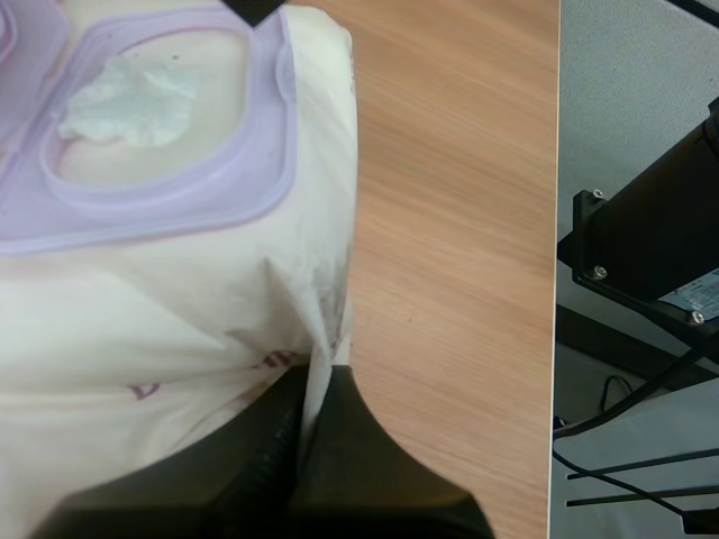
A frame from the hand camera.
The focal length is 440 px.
depth check: the surface at (x=618, y=361) beyond the surface at (x=529, y=279)? (Y/N)
Answer: Y
How do the surface at (x=262, y=319) and the surface at (x=360, y=94) compare, which is closer to the camera?
Answer: surface at (x=262, y=319)
How long would a straight line from the surface at (x=575, y=376) to the surface at (x=618, y=361) be, in centimeters?
Answer: 17.6
Distance of the surface at (x=575, y=376) from camera < 70cm? (Y/N)
Answer: N
Depth of the surface at (x=253, y=471) from the viewer, in centimeters?
Answer: 6.6
The surface at (x=456, y=407) is how far from the camera, in centimeters?
Answer: 19.1
